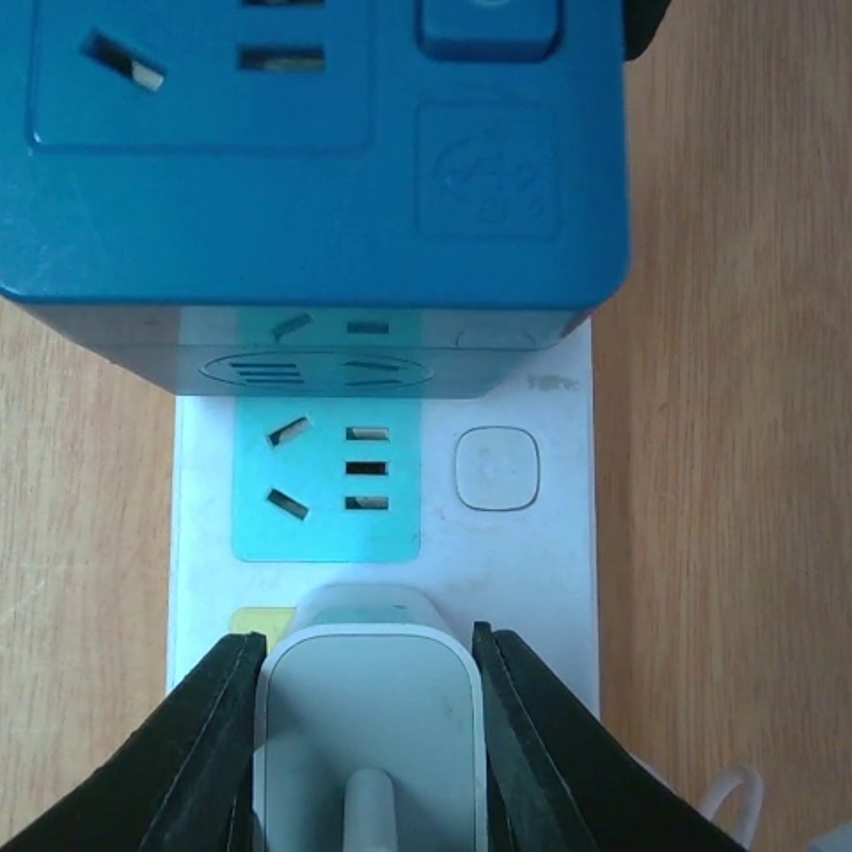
<question>A list of the two items meant to run from right to left was accidentally written left to right. Which item heads that mistaken list, the socket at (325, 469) or the long white power strip?
(a) the long white power strip (b) the socket</question>
<answer>(b)</answer>
<question>Camera's view: is leftward or rightward the way to push the long white power strip so it ends up touching the socket?
(a) leftward (b) rightward</question>
<answer>(a)</answer>
